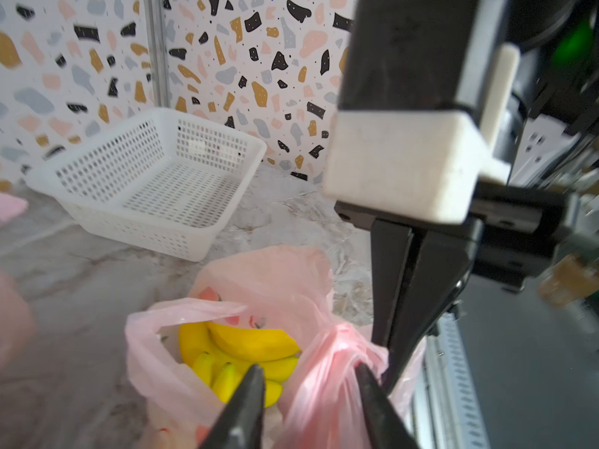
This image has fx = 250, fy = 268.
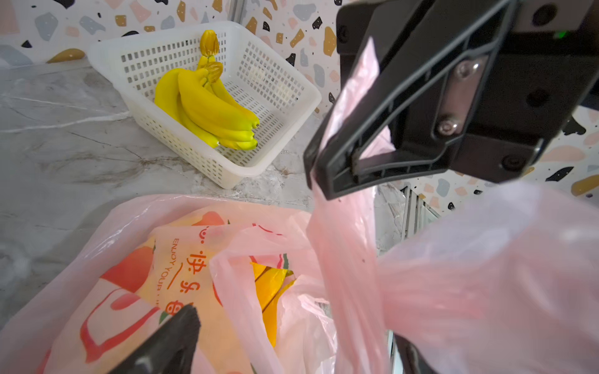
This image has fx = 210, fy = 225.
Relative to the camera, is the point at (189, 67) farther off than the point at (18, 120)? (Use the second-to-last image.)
yes
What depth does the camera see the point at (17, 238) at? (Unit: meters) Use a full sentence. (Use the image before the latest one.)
The z-distance from the camera to the point at (17, 238) is 0.393 metres.
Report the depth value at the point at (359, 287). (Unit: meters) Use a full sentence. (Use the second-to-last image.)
From where the picture was taken, the point at (359, 287) is about 0.495 metres away.
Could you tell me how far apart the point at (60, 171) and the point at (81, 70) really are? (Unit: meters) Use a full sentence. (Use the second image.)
The point at (60, 171) and the point at (81, 70) sit about 0.204 metres from each other.
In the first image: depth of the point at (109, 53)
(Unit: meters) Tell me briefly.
The point at (109, 53) sits 0.584 metres from the camera.
